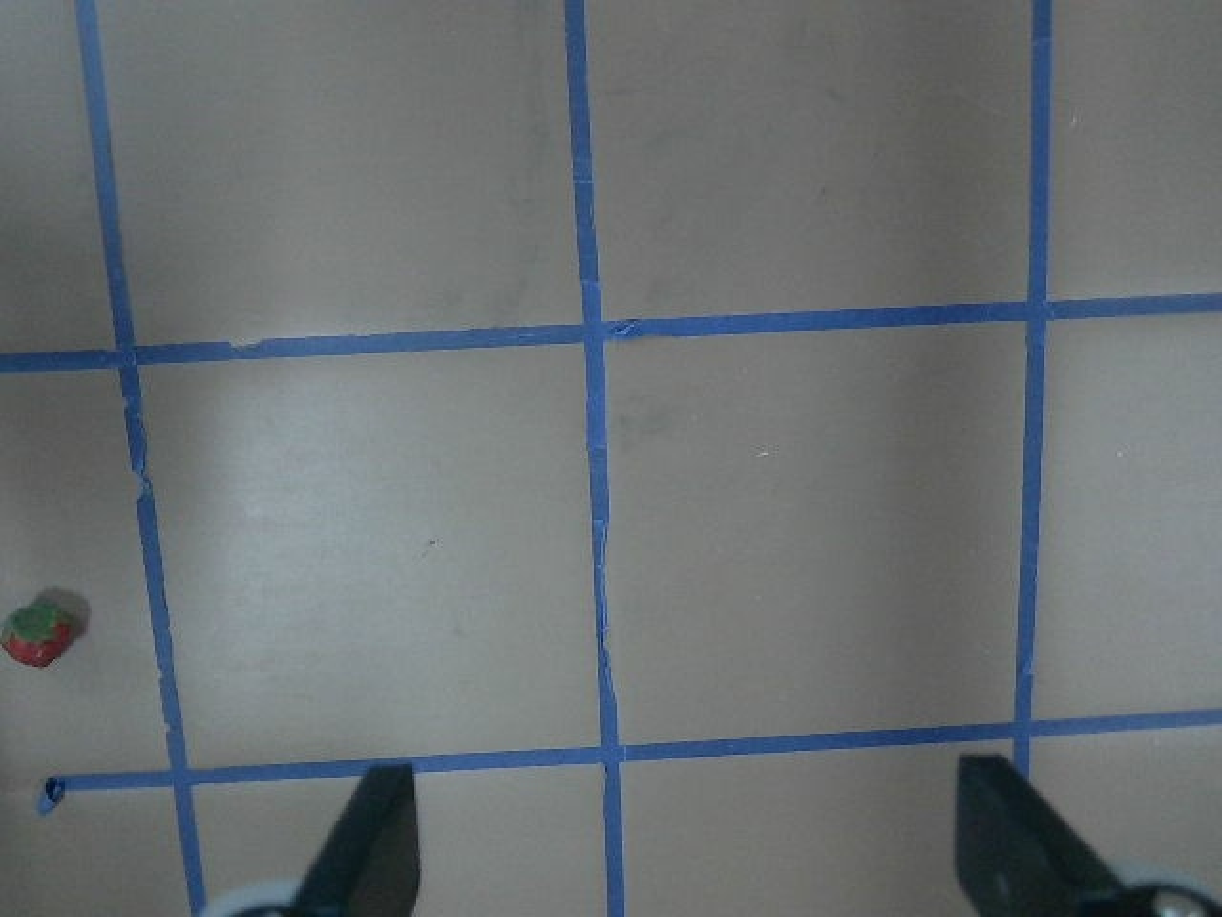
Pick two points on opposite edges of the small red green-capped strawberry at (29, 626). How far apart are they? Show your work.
Actual span ≈ 3.2 cm
Opposite edges: (12, 614), (61, 650)
Span in the image = √((61 - 12)² + (650 - 614)²) = 61 px
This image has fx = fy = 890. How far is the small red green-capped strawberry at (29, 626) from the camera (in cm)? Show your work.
Depth = focal length · actual span / span in the image = 890 · 3.2 / 61 = 46.7 cm
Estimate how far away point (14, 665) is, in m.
0.489
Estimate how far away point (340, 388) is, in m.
0.468
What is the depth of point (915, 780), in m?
0.514
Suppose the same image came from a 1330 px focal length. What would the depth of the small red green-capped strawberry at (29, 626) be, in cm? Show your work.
Depth = focal length · actual span / span in the image = 1330 · 3.2 / 61 = 69.8 cm
